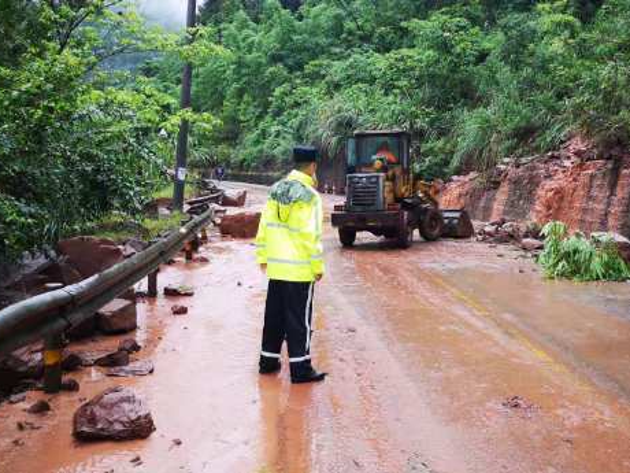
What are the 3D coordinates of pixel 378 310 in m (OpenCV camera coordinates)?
(0.77, 0.89, 8.09)

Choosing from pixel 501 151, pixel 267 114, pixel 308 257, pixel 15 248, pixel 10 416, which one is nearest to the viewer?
pixel 10 416

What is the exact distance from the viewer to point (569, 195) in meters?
17.0

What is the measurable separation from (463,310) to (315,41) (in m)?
48.6

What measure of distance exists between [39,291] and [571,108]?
1523 centimetres

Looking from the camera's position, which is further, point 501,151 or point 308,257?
point 501,151

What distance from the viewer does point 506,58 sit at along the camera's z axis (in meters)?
29.5

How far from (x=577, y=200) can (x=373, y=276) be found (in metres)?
7.96

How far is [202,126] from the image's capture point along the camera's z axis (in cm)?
1711

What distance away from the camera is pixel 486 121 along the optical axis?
2498 cm

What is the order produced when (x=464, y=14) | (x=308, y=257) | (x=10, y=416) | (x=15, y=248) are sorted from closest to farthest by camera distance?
(x=10, y=416)
(x=308, y=257)
(x=15, y=248)
(x=464, y=14)

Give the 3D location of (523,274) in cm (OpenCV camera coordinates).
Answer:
(360, 66, 1143)

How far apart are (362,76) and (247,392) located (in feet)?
135

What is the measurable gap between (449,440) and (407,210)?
12.7 m

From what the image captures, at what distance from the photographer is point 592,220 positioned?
1537 centimetres

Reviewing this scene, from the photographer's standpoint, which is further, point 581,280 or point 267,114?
point 267,114

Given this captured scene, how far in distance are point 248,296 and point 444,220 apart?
985cm

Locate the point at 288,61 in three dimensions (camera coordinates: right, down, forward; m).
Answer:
(-2.17, -14.38, 55.34)

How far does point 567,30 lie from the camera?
85.7 feet

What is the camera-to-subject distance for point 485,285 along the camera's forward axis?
33.0 ft

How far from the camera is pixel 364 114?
38.0 metres

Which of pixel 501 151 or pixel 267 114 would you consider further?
pixel 267 114

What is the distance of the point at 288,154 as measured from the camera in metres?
46.8
